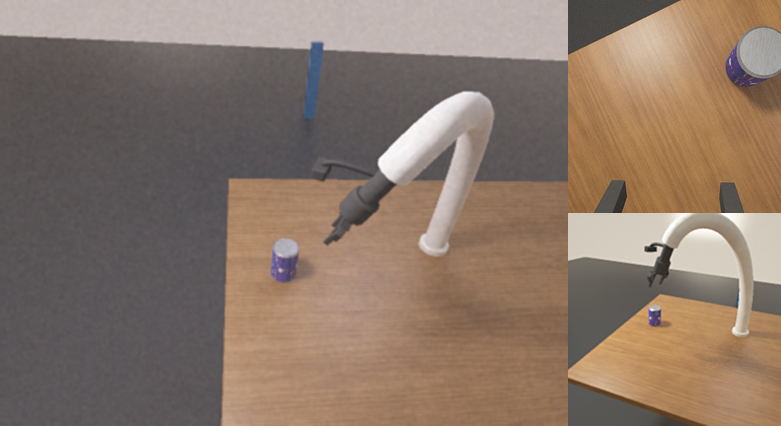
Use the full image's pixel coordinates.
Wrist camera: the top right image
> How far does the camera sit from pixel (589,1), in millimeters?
about 1306 mm
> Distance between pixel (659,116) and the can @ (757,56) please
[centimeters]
about 20.3 cm
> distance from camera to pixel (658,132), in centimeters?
about 44.2 cm
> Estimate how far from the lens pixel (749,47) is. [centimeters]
about 32.8 cm
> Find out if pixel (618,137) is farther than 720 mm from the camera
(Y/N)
N
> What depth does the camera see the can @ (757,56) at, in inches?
about 12.9 in
